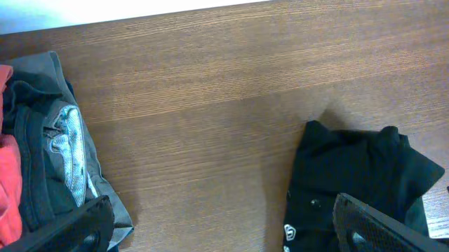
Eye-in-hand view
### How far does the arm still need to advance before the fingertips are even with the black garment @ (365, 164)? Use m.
0.200 metres

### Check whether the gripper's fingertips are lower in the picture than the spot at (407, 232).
no

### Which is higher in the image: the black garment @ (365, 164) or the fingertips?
the black garment @ (365, 164)

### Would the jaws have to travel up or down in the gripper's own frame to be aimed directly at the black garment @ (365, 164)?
down

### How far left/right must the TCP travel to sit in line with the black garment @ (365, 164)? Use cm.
20.4 centimetres right

